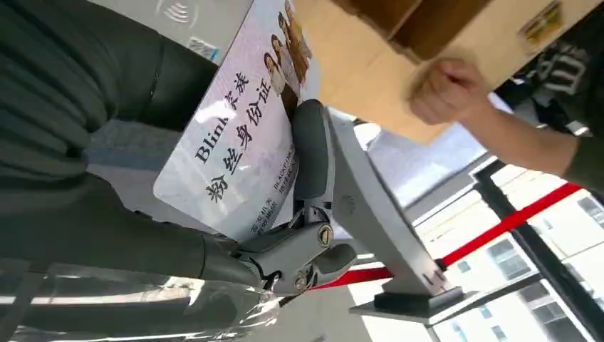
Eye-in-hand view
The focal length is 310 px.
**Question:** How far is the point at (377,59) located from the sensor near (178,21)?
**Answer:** 24 cm.

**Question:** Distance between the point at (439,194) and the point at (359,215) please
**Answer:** 226 cm.

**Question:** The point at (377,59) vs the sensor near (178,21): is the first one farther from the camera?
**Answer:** Yep.

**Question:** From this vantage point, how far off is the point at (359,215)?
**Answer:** 129 cm.

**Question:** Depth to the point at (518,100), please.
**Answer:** 80 cm.

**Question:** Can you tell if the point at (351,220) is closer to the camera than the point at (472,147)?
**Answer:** Yep.

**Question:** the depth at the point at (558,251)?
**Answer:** 264 cm.

